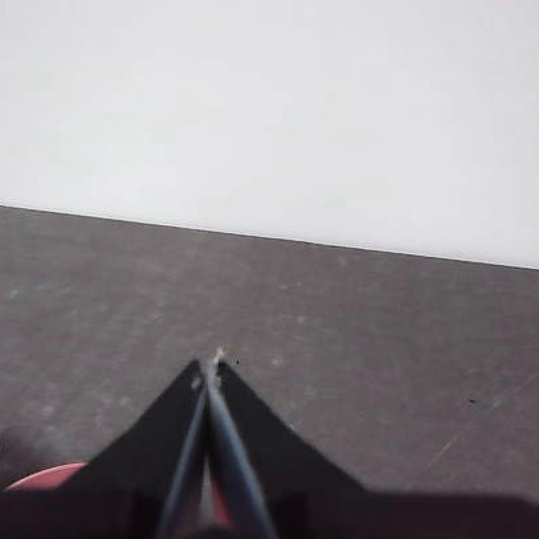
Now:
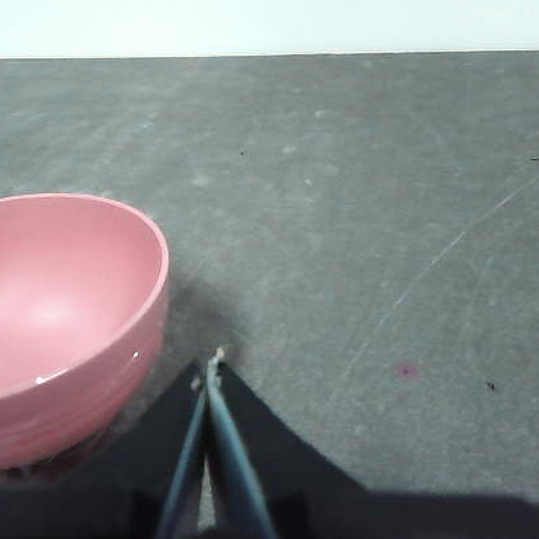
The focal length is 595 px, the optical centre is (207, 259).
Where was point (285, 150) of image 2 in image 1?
[273, 362]
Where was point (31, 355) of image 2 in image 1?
out of view
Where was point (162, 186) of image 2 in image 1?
hidden
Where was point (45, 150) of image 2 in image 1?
[70, 338]
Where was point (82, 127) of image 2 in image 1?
[101, 312]
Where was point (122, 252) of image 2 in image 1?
hidden
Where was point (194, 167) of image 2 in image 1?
hidden
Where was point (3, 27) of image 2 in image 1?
[28, 183]
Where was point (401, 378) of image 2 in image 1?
out of view
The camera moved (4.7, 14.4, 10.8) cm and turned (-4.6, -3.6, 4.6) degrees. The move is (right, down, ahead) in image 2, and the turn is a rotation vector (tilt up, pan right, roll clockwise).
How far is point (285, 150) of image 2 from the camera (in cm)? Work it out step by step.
Match in image 1: (273, 362)
Lens distortion: small
Corrected for the turn = (273, 362) rotated by (4.6, 3.6, -4.6) degrees = (316, 307)
Disparity in y = 307 - 150 = 157 px
Pixels from centre = 307 - 259 = 48 px
Depth = (focal length · move down - pixels from centre · move ahead) / disparity = (595 · 14.4 - 48 · 10.8) / 157 = (8568 - 518.4) / 157 = 8049.6 / 157 = 51.3 cm
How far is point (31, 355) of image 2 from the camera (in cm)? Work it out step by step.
Match in image 1: out of view, so can't triangulate
Depth by eye ≈ 29.8 cm
